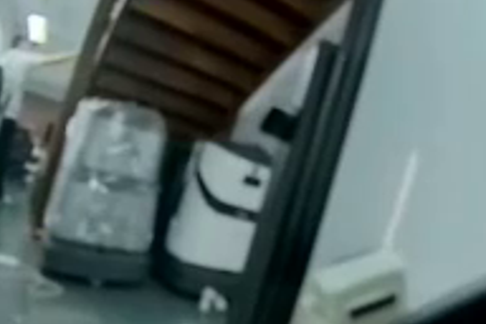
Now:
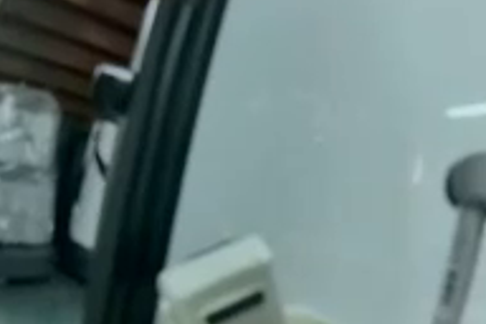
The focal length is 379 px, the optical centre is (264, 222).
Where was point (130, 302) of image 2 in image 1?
[278, 297]
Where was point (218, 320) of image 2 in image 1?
[359, 315]
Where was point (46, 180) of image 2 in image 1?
[150, 193]
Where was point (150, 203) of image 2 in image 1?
[303, 215]
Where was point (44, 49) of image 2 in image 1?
[153, 71]
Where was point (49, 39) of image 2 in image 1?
[157, 62]
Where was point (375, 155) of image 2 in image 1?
out of view
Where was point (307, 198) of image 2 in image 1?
[427, 221]
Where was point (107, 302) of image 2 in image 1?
[259, 295]
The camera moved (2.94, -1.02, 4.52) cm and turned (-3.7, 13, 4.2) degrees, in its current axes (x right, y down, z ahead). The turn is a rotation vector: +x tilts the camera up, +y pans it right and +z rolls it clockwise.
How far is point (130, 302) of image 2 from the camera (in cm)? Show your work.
Match in image 1: (278, 297)
Lens distortion: too large to triangulate
Depth ≈ 20.1 cm
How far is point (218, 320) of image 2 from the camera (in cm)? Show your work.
Match in image 1: (359, 315)
Lens distortion: small
With the camera's turn undone = (359, 315) rotated by (3.7, -13, -4.2) degrees = (276, 283)
Parallax in x = 276 − 218 = 58 px
Pixels from centre = 276 − 264 = 12 px
Depth = (focal length × move right − pixels from centre × move ahead) ÷ parallax = (379 × 2.94 − 12 × 4.52) ÷ 58 = (1114.26 − 54.24) ÷ 58 = 1060.02 ÷ 58 = 18.3 cm
